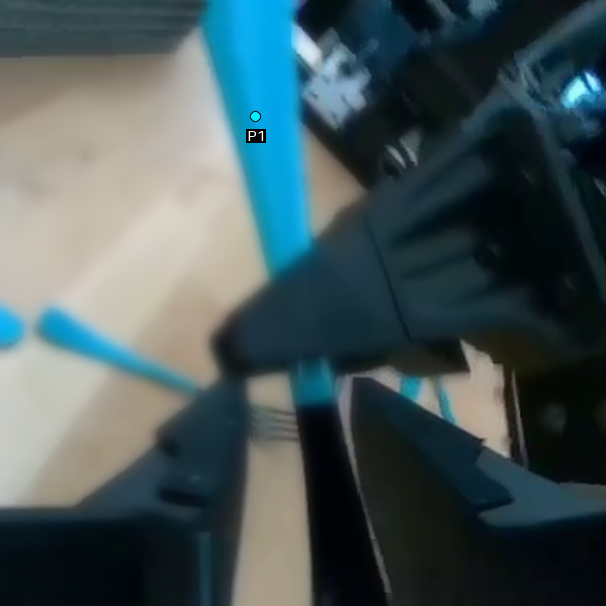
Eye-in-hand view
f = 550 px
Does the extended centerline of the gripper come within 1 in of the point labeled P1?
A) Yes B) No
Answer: B
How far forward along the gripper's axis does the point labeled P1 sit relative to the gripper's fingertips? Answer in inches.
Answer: 0.3 in
